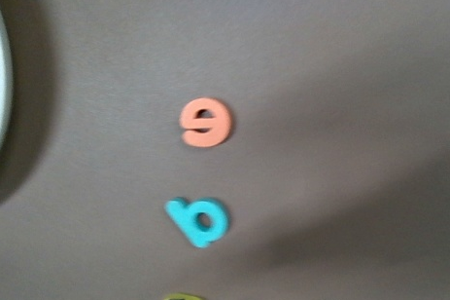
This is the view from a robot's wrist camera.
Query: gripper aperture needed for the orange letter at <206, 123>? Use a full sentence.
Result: Edge to edge, the orange letter at <206, 123> spans 2.8 centimeters.
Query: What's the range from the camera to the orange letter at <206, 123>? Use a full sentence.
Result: The orange letter at <206, 123> appears at a camera distance of 19.7 centimeters.
